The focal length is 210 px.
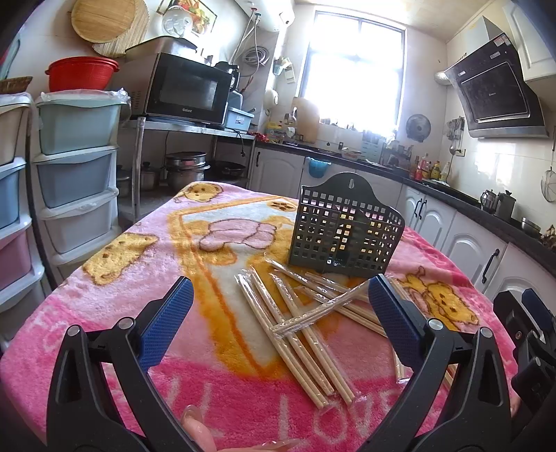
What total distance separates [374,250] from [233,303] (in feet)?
0.757

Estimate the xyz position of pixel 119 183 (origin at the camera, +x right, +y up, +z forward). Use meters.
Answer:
(-0.735, 0.181, 0.790)

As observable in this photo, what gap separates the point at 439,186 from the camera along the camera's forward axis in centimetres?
103.3

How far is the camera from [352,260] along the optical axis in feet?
1.092

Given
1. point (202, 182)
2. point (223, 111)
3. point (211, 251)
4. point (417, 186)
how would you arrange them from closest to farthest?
point (211, 251)
point (202, 182)
point (223, 111)
point (417, 186)

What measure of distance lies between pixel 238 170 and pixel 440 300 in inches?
58.75

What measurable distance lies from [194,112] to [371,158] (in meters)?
1.776

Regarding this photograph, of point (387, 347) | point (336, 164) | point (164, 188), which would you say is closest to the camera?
point (387, 347)

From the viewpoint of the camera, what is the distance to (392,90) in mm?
1803

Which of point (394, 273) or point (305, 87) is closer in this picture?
point (394, 273)

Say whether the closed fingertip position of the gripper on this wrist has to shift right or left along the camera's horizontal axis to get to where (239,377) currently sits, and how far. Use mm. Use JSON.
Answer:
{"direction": "left", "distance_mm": 33}

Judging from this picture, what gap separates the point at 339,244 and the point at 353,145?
1.986m

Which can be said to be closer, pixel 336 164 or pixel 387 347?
pixel 387 347

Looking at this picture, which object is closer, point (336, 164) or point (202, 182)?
point (202, 182)

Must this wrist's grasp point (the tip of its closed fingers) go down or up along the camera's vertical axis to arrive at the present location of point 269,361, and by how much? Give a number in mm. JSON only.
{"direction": "down", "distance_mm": 98}

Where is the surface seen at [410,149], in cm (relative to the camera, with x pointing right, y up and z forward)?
(136.3, 73.8, 180.0)

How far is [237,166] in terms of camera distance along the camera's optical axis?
1698 millimetres

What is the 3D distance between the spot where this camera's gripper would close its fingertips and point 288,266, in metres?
0.216

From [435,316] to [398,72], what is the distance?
8.582 feet

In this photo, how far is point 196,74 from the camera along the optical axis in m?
0.695

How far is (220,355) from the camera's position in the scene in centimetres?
16.9

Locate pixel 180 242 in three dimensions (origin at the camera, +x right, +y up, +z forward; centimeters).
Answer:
(-16.7, -3.6, 34.0)

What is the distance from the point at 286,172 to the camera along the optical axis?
1.704 metres

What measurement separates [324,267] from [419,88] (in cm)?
248.2

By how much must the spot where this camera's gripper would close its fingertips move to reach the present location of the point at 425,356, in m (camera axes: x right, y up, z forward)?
(0.049, -0.010, -0.083)

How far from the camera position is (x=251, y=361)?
0.170 meters

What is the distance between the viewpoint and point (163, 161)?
1201 mm
